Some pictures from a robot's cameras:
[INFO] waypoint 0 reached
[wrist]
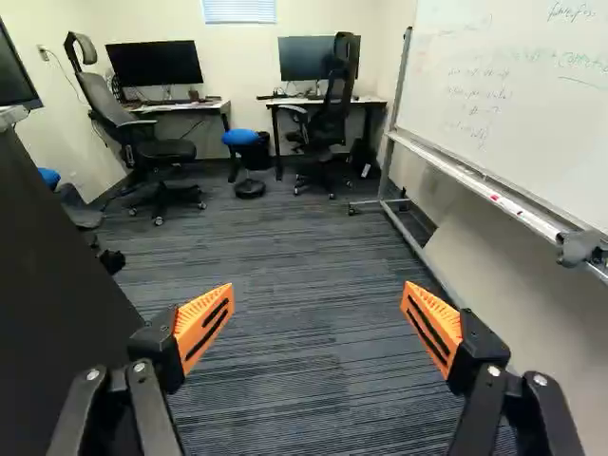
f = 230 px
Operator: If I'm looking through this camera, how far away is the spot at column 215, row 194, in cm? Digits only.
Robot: 236
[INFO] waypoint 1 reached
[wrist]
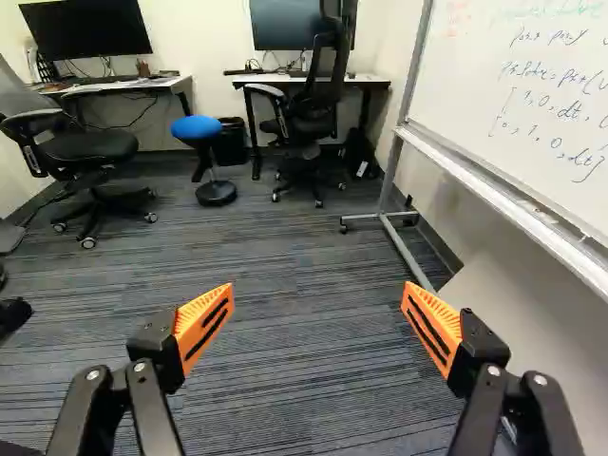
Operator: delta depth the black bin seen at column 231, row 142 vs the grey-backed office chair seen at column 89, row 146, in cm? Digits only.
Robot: 95
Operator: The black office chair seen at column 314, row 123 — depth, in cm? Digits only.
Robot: 152
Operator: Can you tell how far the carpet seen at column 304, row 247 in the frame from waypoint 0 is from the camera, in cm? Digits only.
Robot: 165
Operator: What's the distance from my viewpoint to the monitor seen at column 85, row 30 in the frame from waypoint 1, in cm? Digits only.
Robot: 156
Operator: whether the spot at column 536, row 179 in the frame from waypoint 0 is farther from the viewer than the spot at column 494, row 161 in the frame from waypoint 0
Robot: no
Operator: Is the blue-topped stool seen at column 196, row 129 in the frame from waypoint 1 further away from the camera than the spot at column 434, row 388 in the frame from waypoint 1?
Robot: yes
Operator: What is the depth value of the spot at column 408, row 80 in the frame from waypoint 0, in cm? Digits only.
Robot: 140
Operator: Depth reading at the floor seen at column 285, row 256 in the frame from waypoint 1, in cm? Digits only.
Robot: 139
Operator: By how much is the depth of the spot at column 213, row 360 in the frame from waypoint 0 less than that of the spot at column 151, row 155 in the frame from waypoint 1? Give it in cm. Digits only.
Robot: 139
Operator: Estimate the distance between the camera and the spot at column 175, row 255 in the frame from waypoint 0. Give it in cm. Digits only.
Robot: 159
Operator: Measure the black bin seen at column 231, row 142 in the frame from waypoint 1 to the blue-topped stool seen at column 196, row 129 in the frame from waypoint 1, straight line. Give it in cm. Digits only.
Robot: 87
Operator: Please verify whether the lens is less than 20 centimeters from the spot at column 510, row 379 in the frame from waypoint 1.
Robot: yes
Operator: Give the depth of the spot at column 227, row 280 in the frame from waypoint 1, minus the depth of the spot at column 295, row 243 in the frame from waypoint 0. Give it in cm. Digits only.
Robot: -43
